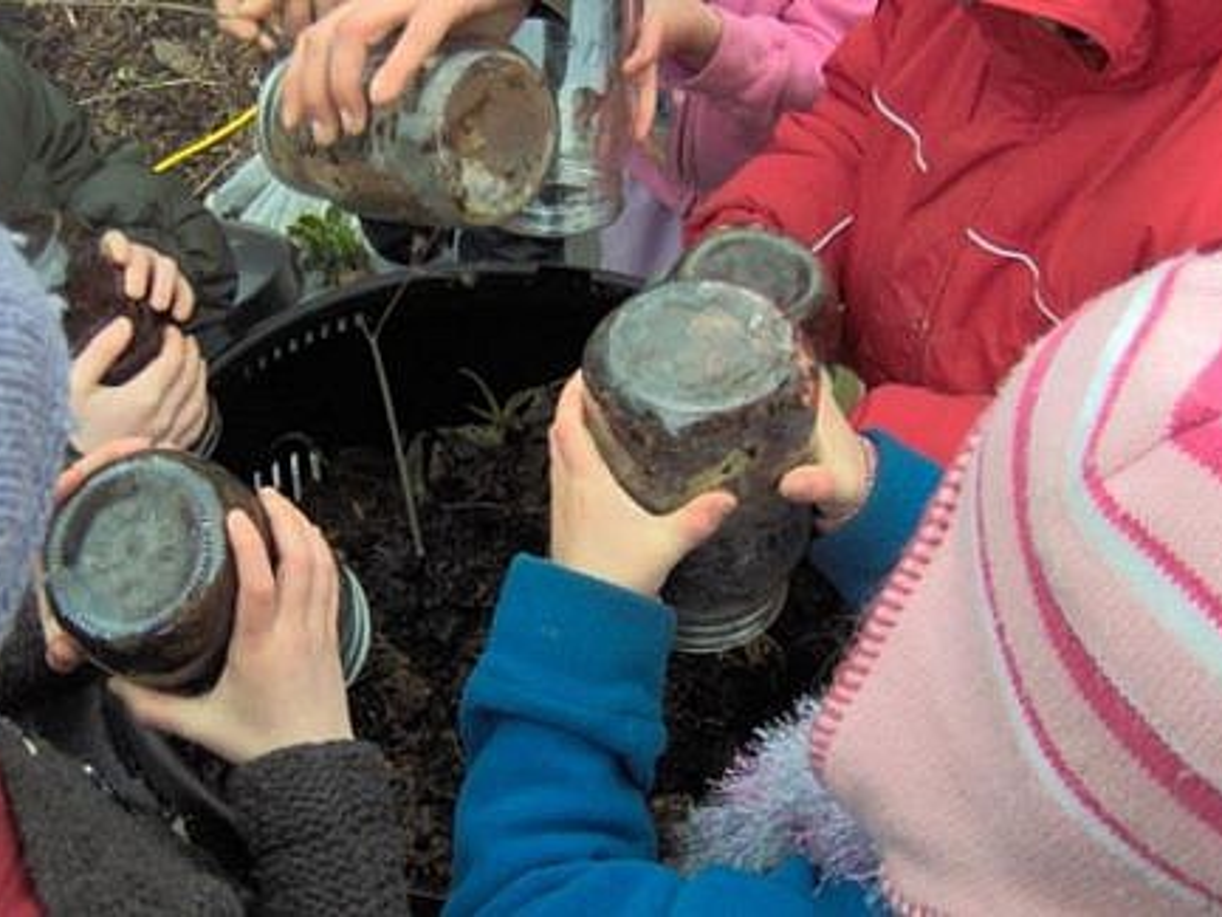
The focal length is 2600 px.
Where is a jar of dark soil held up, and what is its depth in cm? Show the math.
Position in the image: (709, 435)
Opposite edges: (678, 280), (746, 641)
Size in the image = sqrt((746 - 678)**2 + (641 - 280)**2) = 367 px
Actual size ~ 15.0 cm
Depth = focal length * actual size / size in the image = 2600 * 15.0 / 367 = 106.3 cm
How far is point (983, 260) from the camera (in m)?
1.209
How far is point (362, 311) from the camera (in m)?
1.327
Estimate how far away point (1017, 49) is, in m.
1.194
